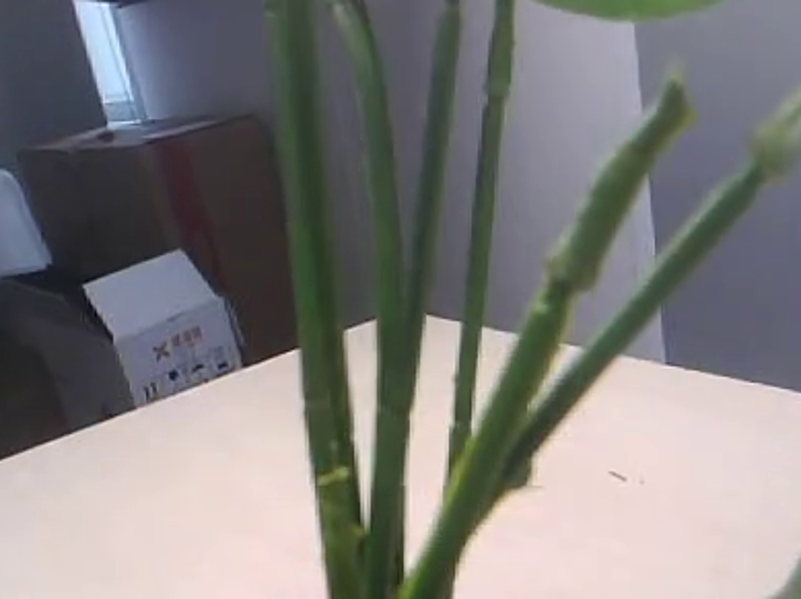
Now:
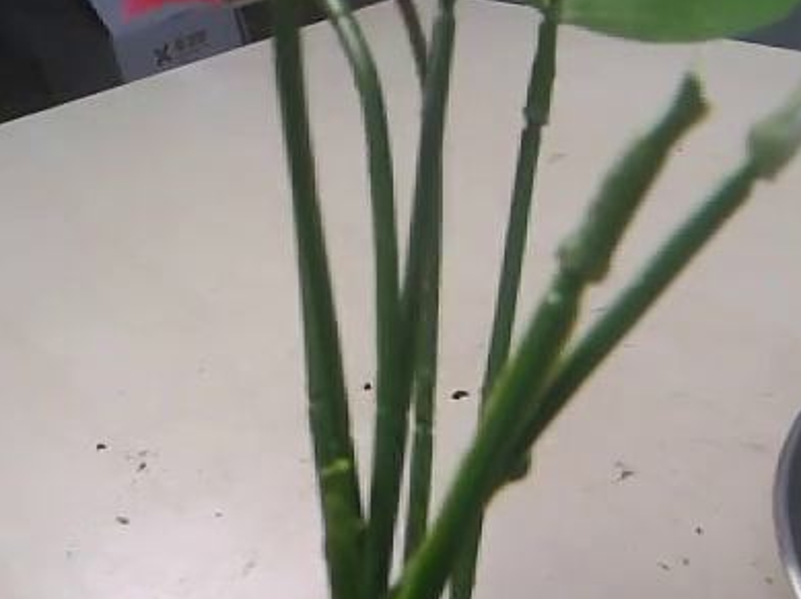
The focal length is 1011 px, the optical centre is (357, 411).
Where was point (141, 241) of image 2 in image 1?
[158, 578]
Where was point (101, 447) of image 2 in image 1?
out of view
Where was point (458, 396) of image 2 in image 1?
out of view
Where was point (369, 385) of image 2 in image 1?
out of view
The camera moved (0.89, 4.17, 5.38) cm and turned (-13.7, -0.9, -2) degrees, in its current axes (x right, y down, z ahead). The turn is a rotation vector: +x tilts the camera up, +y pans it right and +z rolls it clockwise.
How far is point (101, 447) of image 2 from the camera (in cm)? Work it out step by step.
Same point in image 1: out of view, so can't triangulate
Estimated depth ~ 39.0 cm
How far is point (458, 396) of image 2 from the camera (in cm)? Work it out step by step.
Same point in image 1: out of view, so can't triangulate
Estimated depth ~ 37.7 cm
